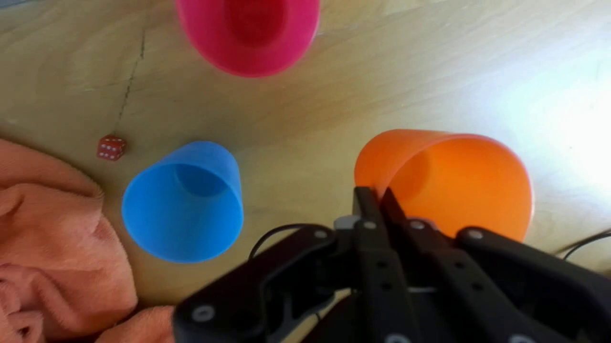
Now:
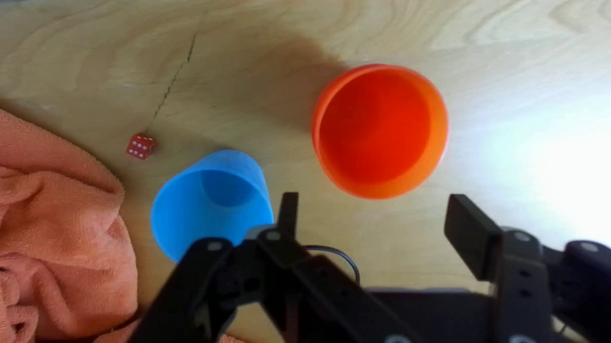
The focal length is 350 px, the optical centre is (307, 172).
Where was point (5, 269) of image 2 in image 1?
[3, 280]
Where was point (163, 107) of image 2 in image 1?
[126, 107]
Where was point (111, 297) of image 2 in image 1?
[109, 294]
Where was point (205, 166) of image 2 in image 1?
[165, 162]
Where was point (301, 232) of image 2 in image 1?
[283, 212]
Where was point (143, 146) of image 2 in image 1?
[112, 148]
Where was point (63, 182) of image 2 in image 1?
[41, 192]
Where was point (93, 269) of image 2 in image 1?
[86, 270]
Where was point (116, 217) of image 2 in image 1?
[100, 219]
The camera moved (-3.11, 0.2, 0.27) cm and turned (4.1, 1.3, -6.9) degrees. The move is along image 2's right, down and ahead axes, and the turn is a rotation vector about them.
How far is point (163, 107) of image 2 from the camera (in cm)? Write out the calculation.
In image 1: (126, 107)
Lens distortion: small
Without the rotation = (126, 107) rotated by (-4.1, -1.3, 6.9) degrees = (126, 110)
Parallax in x = 126 - 163 = -37 px
Pixels from centre = 126 - 307 = -181 px
Depth = (focal length · move right - pixels from centre · move ahead) / parallax = (350 · (-3.11) - (-181) · 0.27) / (-37) = (-1088.5 - (-48.87)) / (-37) = -1039.63 / (-37) = 28.1 cm
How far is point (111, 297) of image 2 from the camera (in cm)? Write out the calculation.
In image 1: (109, 294)
Lens distortion: small
Without the rotation = (109, 294) rotated by (-4.1, -1.3, 6.9) degrees = (78, 298)
Parallax in x = 78 - 111 = -33 px
Pixels from centre = 78 - 307 = -229 px
Depth = (focal length · move right - pixels from centre · move ahead) / parallax = (350 · (-3.11) - (-229) · 0.27) / (-33) = (-1088.5 - (-61.83)) / (-33) = -1026.67 / (-33) = 31.1 cm
